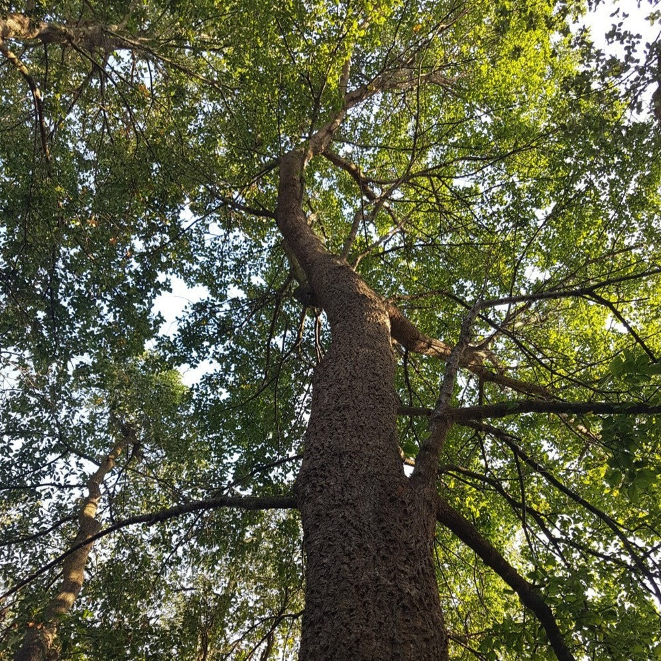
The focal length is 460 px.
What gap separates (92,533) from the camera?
841cm

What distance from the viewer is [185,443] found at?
30.1 feet

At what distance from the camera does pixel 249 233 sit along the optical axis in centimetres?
809

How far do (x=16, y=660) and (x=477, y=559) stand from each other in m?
7.09

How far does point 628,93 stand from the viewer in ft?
11.9

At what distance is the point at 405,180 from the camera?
177 inches

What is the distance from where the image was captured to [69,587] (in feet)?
26.3

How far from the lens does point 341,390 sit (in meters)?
2.62

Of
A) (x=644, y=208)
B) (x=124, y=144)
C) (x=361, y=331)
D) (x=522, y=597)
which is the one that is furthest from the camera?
(x=124, y=144)

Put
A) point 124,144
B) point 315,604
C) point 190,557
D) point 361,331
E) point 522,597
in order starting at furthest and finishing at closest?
point 124,144 > point 190,557 > point 361,331 > point 522,597 > point 315,604

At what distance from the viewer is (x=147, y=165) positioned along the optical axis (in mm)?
6469

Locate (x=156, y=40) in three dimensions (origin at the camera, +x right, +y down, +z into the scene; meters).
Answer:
(-2.49, -4.14, 6.55)

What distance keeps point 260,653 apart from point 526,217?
319 inches

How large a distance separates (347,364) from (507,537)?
5.63 metres

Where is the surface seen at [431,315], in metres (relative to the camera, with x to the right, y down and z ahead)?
(1.66, -0.25, 7.56)

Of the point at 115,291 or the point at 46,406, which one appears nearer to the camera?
the point at 115,291

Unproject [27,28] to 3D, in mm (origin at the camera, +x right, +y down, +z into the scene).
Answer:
(-3083, -3076, 4664)

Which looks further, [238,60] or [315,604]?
[238,60]

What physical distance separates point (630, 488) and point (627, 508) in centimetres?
439

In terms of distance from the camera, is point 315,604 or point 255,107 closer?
point 315,604

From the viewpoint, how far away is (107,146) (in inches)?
297

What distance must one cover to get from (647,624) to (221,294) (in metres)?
6.87

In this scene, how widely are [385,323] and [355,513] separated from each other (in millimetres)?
1719
